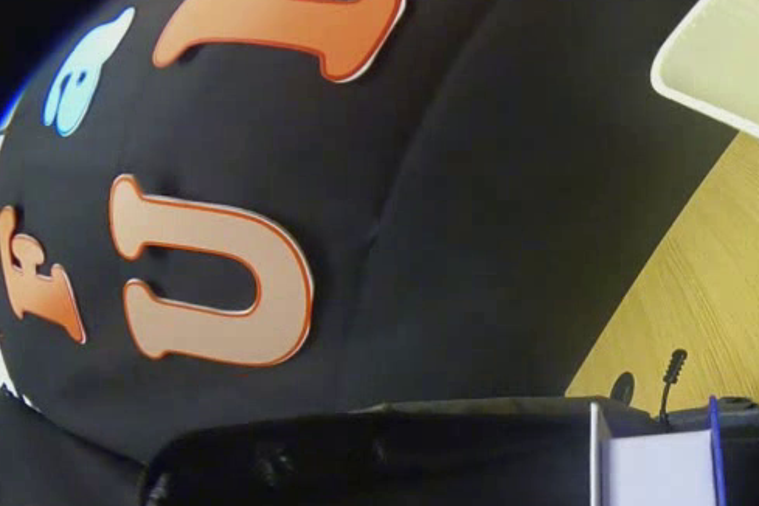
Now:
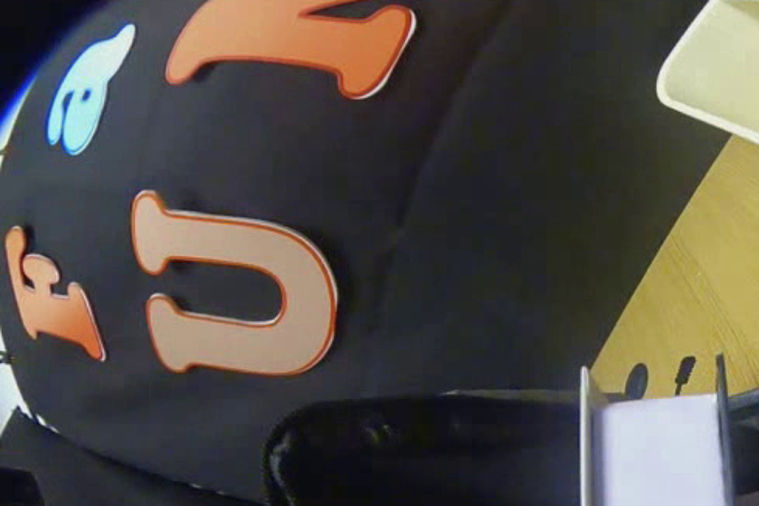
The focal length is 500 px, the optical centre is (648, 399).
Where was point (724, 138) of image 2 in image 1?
[729, 135]
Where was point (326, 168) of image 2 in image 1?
[305, 154]
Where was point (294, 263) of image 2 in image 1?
[269, 253]
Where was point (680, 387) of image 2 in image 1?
[668, 395]
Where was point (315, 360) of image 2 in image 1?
[290, 353]
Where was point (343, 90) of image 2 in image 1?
[325, 73]
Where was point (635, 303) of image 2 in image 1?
[625, 307]
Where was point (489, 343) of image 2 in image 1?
[470, 343]
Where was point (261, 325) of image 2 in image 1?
[236, 314]
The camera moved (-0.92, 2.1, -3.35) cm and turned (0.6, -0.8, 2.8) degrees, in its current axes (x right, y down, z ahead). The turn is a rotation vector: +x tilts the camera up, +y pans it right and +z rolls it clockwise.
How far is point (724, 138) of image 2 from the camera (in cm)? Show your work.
Match in image 1: (729, 135)
Lens distortion: too large to triangulate
Depth ≈ 51.7 cm
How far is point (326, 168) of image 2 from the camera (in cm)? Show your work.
Match in image 1: (305, 154)
Lens distortion: too large to triangulate
Depth ≈ 39.1 cm
